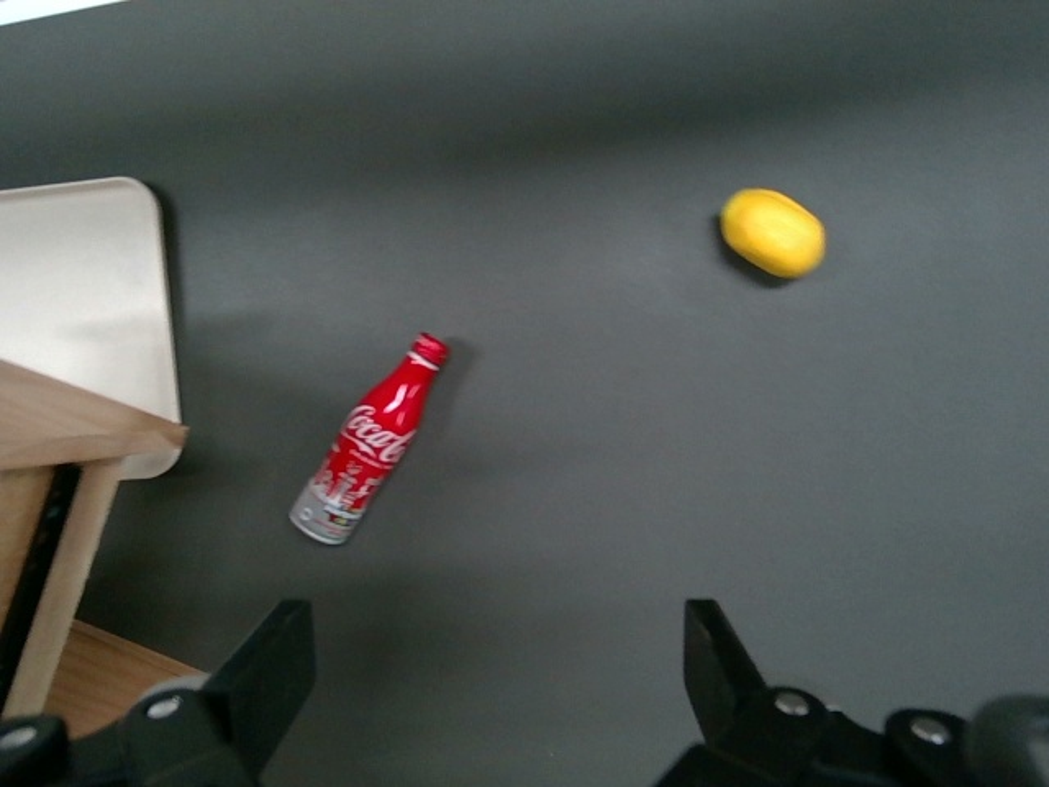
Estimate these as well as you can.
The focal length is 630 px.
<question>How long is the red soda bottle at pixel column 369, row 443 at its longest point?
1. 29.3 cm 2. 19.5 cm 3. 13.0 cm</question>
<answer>2</answer>
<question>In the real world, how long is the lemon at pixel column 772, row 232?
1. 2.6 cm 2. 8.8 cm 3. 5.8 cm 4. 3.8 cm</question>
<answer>2</answer>
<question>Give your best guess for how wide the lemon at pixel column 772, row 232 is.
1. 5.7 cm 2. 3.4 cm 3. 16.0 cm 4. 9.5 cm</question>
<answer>1</answer>
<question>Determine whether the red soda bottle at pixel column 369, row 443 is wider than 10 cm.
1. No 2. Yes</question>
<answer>1</answer>
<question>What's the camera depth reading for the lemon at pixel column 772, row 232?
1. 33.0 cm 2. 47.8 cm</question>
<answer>2</answer>
